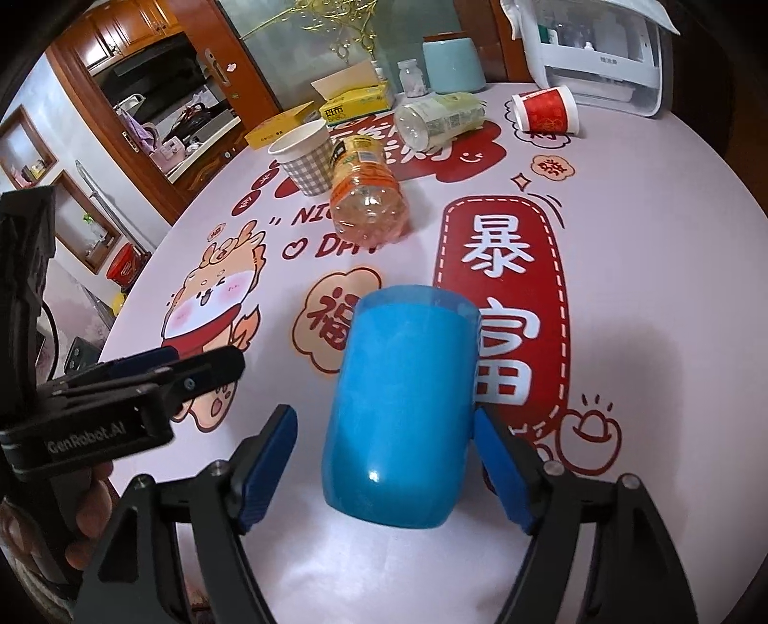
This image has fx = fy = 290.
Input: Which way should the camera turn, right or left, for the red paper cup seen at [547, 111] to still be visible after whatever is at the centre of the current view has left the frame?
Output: right
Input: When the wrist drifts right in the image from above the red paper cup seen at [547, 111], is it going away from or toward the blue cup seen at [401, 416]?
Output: away from
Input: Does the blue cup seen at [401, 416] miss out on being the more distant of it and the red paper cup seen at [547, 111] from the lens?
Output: yes
